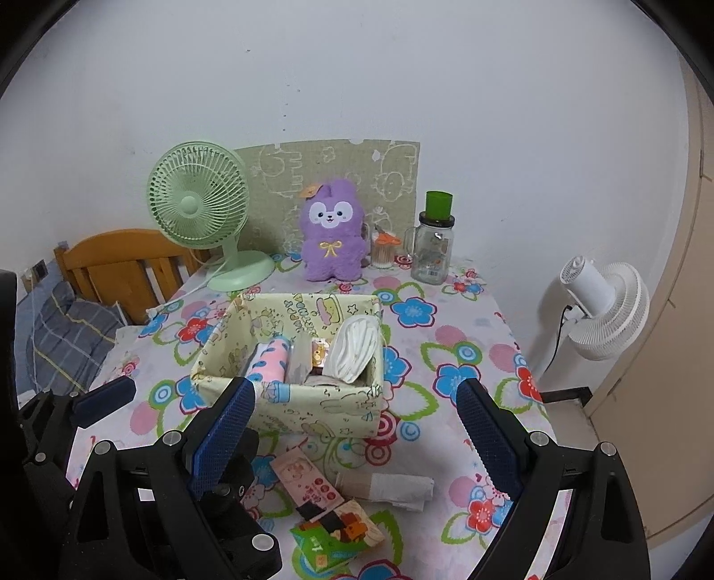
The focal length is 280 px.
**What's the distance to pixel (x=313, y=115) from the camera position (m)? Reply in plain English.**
Measured from the camera, pixel (x=313, y=115) is 0.495 m away.

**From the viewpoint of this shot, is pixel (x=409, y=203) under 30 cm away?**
No

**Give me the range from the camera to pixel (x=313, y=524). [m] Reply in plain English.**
The camera sees pixel (x=313, y=524) at a depth of 0.188 m.

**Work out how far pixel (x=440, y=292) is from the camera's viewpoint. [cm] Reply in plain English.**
In this image, the depth of pixel (x=440, y=292) is roughly 53.6 cm.

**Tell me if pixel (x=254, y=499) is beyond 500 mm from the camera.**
No

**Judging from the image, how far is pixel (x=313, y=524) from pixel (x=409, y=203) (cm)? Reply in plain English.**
The segment joining pixel (x=313, y=524) and pixel (x=409, y=203) has a length of 62.5 cm.

